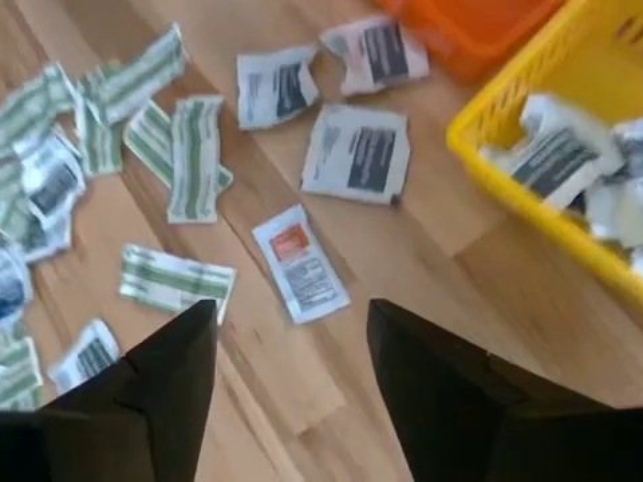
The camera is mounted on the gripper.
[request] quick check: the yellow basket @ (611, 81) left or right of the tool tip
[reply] Right
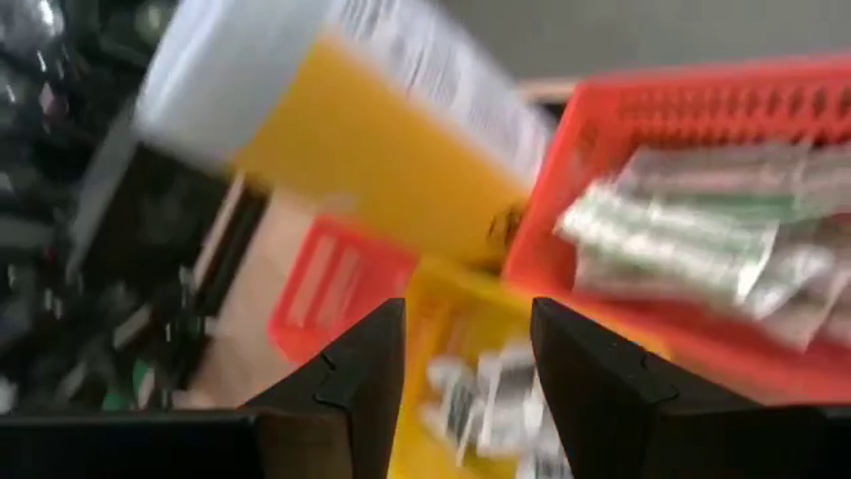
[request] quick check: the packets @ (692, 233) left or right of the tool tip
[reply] Right
